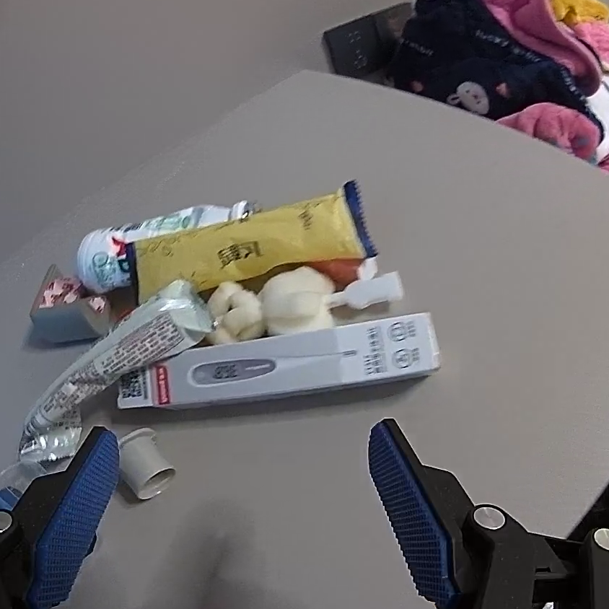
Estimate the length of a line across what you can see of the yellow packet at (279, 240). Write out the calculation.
True span ≈ 14.3 cm
Edge pixels: (133, 281), (363, 218)
Span in the image = √((363 - 133)² + (281 - 218)²) = 238 px
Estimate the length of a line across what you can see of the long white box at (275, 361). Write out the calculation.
True span ≈ 2.8 cm
Edge pixels: (271, 337), (281, 397)
Span in the image = √((281 - 271)² + (397 - 337)²) = 61 px
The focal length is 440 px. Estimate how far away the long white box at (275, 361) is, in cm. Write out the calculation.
Depth = focal length × true span / span in the image = 440 × 2.8 / 61 = 20.2 cm
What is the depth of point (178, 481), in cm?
21.6
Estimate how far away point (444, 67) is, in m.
0.431
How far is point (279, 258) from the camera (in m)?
0.242
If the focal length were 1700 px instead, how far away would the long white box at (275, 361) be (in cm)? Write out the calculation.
Depth = focal length × true span / span in the image = 1700 × 2.8 / 61 = 78.0 cm
